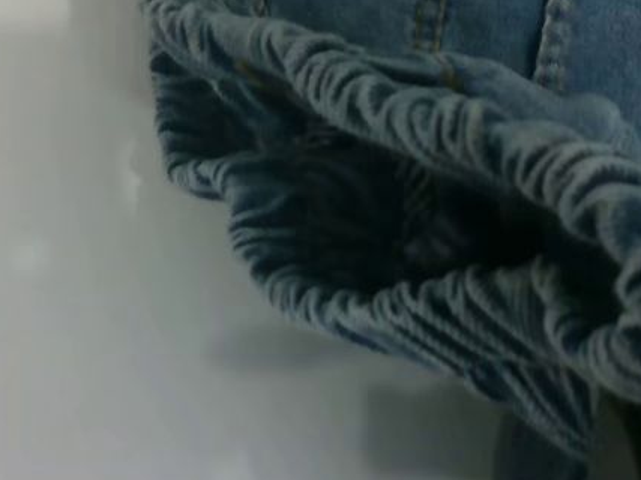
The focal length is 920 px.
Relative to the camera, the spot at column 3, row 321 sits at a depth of 21 cm.
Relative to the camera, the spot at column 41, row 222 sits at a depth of 22 cm.
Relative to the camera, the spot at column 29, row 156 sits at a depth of 22 cm.
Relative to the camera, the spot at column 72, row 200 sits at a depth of 22 cm.
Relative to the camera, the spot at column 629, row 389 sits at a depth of 11 cm.
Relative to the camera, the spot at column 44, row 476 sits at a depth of 21 cm.
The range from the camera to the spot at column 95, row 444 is 22 cm.
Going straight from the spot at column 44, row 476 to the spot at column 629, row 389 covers 15 cm.
